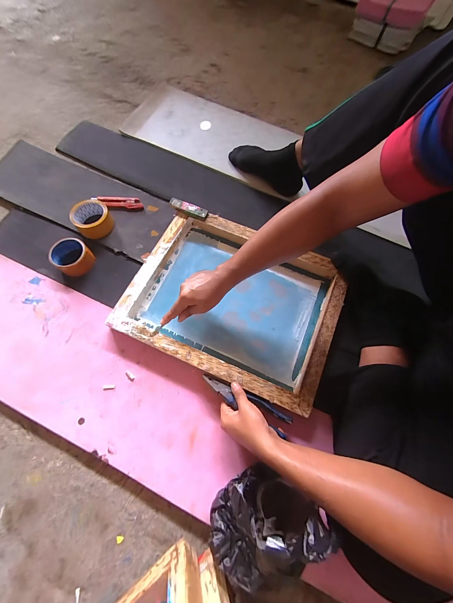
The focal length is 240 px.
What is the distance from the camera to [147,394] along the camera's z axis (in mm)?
513

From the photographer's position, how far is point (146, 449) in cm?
47.1

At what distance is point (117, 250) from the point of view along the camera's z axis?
62.6 cm

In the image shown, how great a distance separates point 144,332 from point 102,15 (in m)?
1.337

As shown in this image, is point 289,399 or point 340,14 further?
point 340,14

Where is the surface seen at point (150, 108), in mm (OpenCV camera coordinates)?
(-253, -645, 796)

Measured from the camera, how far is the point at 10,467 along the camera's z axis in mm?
469

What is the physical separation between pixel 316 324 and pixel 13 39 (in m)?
1.482

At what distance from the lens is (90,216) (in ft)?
2.146

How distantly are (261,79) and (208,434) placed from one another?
1169 mm

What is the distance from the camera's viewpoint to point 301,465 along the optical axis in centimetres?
36.6

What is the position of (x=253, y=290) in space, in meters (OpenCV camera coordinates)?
(0.067, -0.027, 0.588)

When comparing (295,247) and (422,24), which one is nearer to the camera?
(295,247)

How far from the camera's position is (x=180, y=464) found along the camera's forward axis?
46.4 centimetres

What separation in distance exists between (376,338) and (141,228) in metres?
0.636

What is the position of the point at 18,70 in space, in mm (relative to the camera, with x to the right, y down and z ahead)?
(-733, -814, 841)

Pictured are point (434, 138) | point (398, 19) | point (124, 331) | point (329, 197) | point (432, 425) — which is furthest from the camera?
point (398, 19)

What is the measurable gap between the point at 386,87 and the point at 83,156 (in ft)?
2.571

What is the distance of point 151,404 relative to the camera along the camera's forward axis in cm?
50.4

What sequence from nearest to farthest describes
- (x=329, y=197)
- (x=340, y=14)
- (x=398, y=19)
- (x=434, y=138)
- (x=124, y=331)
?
(x=434, y=138) < (x=329, y=197) < (x=124, y=331) < (x=398, y=19) < (x=340, y=14)

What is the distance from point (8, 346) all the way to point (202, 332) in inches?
16.98

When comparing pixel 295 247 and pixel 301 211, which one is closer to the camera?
pixel 301 211

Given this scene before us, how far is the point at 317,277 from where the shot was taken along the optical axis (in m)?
0.612
